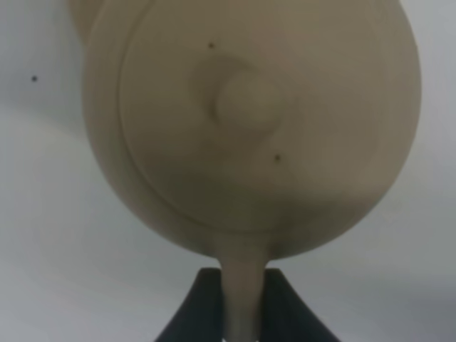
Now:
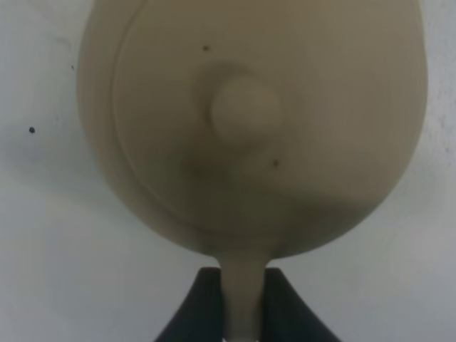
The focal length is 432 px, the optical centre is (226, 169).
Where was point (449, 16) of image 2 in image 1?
out of view
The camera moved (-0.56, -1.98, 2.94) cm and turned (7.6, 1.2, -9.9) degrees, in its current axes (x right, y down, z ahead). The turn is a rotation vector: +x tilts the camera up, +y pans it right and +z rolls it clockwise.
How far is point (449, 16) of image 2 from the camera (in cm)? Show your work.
Match in image 1: out of view, so can't triangulate
Depth by eye ≈ 13.8 cm
